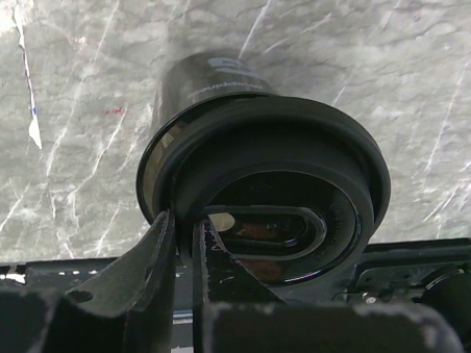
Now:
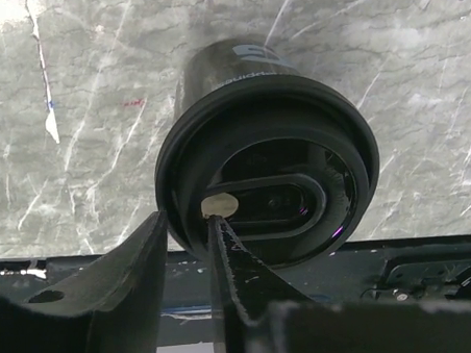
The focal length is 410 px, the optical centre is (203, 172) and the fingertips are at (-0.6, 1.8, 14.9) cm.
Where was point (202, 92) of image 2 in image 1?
[179, 101]
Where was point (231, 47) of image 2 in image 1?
[207, 59]
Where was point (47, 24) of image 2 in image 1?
[33, 35]
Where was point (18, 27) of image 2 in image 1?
[4, 37]
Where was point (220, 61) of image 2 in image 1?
[196, 73]
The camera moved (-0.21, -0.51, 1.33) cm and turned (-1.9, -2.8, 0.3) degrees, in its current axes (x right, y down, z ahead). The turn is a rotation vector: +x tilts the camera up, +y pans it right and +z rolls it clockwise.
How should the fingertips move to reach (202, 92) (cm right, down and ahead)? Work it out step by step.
Match in image 1: (179, 101)
Lens distortion: small
Without the rotation = (179, 101) rotated by (1.9, 2.8, -0.3) degrees = (199, 87)
Parallax in y = 87 - 92 = -5 px, too small to triangulate
Depth by eye: about 18.3 cm
Right of the camera = (x - centre x) * depth / focal length = (202 - 203) * 18.3 / 410 = 0.0 cm
Down from the camera = (y - centre y) * depth / focal length = (92 - 172) * 18.3 / 410 = -3.6 cm
Offset = (right, down, depth) - fingertips = (0.0, -3.6, 18.3) - (-0.6, 1.8, 14.9) = (0.6, -5.4, 3.4) cm
Between the fingers? no
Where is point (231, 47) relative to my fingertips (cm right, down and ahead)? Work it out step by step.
Match in image 1: (207, 59)
Lens distortion: small
Without the rotation = (207, 59) rotated by (1.9, 2.8, -0.3) degrees = (227, 44)
Parallax in x = 227 - 231 = -4 px, too small to triangulate
Depth by eye: about 20.9 cm
Right of the camera = (x - centre x) * depth / focal length = (231 - 203) * 20.9 / 410 = 1.4 cm
Down from the camera = (y - centre y) * depth / focal length = (47 - 172) * 20.9 / 410 = -6.4 cm
Offset = (right, down, depth) - fingertips = (1.4, -6.4, 20.9) - (-0.6, 1.8, 14.9) = (2.0, -8.2, 6.0) cm
Between the fingers? no
